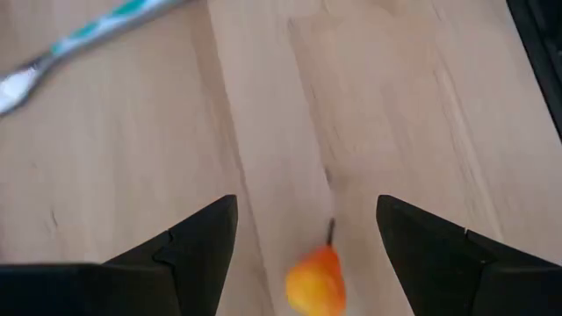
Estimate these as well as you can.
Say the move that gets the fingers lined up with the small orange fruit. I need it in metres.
0.006 to the right / 0.041 down
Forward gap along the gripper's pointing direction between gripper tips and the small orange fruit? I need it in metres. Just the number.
0.008
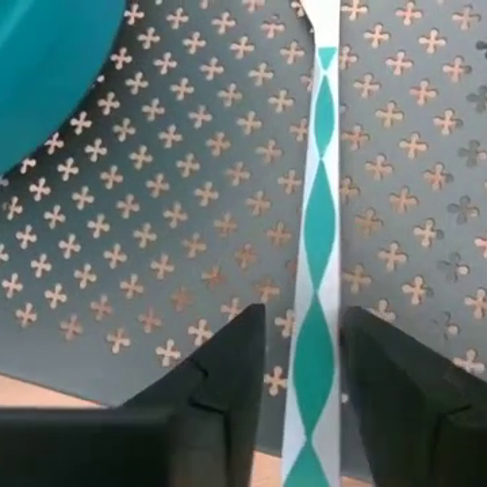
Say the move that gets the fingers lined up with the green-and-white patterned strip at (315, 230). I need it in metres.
0.002 to the right / 0.017 up
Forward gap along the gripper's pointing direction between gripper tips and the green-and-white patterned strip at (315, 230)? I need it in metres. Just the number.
0.019
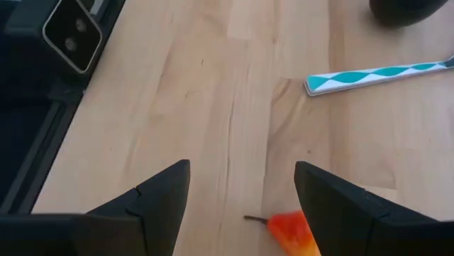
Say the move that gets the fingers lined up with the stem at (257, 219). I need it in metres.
0.011 to the right / 0.052 down
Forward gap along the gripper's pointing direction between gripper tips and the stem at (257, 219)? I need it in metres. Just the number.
0.025
